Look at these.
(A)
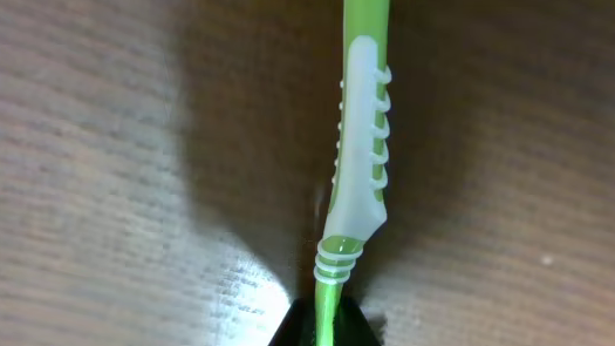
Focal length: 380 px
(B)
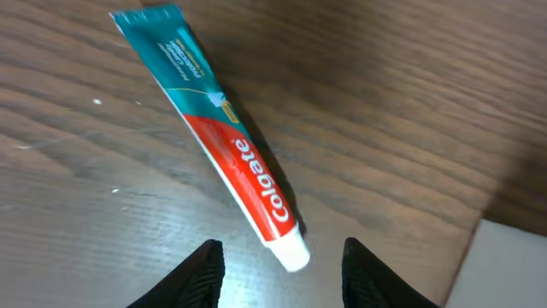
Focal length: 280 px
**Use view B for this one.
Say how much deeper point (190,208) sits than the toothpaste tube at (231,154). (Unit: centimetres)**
approximately 2.6 centimeters

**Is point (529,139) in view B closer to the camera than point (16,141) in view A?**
nope

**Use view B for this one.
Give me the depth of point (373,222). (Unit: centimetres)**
approximately 17.0 centimeters

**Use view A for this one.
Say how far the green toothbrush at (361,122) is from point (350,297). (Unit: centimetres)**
approximately 4.3 centimeters

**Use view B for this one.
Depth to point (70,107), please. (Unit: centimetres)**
approximately 13.6 centimeters

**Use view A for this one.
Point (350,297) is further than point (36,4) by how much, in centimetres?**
approximately 2.2 centimeters

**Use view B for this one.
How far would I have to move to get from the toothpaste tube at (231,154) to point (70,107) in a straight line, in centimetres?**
approximately 8.5 centimeters

